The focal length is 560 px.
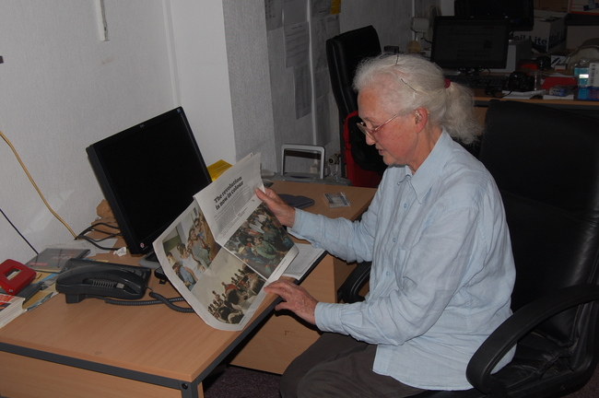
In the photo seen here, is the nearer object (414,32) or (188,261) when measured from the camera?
(188,261)

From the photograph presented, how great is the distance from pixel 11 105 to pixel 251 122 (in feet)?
3.11

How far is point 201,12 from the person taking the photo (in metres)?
2.02

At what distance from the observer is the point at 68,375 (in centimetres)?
127

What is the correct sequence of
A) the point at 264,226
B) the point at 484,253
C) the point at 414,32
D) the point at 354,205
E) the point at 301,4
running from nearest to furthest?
the point at 484,253 < the point at 264,226 < the point at 354,205 < the point at 301,4 < the point at 414,32

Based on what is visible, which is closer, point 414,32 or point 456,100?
point 456,100

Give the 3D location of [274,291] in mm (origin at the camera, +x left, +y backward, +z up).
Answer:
(62, -1368, -225)

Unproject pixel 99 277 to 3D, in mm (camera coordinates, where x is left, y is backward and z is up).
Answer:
(480, -1347, -189)

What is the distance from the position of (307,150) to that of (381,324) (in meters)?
1.22

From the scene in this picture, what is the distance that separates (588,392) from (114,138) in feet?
5.72

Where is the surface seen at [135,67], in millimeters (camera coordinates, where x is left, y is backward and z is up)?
(570, -1959, 458)

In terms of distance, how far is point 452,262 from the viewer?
3.80 feet

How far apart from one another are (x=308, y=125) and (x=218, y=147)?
3.63 ft

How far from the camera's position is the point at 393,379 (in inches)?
50.5

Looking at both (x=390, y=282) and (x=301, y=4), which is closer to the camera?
(x=390, y=282)

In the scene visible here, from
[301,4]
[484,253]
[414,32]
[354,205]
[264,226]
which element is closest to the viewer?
[484,253]

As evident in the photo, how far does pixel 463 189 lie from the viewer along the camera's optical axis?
119cm

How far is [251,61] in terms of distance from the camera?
7.23ft

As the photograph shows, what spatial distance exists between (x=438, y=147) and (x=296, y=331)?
0.92 metres

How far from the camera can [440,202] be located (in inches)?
47.3

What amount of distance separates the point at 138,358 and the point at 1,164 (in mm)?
717

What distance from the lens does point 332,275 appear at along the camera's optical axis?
5.64 feet

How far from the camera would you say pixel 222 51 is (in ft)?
6.66
